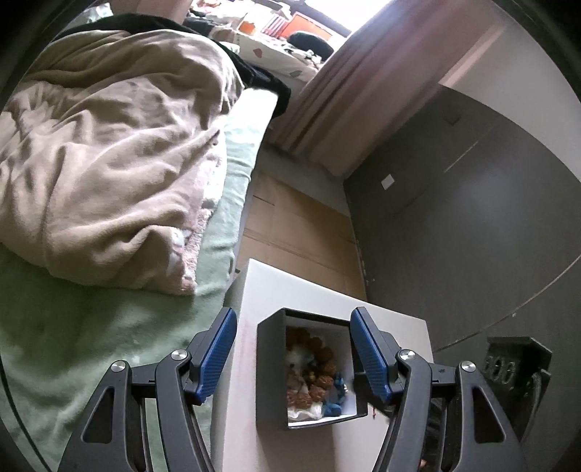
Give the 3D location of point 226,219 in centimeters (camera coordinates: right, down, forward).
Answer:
(-9.8, -4.9, 32.2)

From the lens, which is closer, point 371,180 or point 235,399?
point 235,399

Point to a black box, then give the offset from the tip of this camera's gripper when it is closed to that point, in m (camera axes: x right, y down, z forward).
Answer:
[270, 367], offset (-0.020, 0.072, 0.058)

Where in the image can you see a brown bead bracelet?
[325, 368]

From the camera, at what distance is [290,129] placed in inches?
51.98

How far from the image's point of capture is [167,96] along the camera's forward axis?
0.845 ft

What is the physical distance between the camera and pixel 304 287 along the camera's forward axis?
31.8 centimetres

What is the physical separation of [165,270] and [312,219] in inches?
42.59

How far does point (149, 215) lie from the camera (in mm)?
191

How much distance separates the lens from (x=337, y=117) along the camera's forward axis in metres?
1.259

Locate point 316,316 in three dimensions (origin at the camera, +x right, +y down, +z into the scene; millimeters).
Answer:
(25, 68, 228)

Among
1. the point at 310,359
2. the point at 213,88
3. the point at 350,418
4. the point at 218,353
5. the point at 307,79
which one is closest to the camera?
the point at 218,353

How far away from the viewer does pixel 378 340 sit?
0.085m

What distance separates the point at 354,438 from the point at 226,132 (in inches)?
24.51

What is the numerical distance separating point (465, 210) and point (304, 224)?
0.807 meters

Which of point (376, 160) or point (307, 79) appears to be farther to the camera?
point (376, 160)

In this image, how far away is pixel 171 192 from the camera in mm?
242

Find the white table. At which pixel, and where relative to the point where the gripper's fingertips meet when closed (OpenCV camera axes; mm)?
(290, 286), offset (-2, 12, 173)

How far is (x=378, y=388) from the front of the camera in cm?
6.8

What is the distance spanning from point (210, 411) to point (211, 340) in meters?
0.151

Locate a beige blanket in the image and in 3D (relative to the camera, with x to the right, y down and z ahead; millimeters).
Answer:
(108, 163), at (-191, -93, 161)
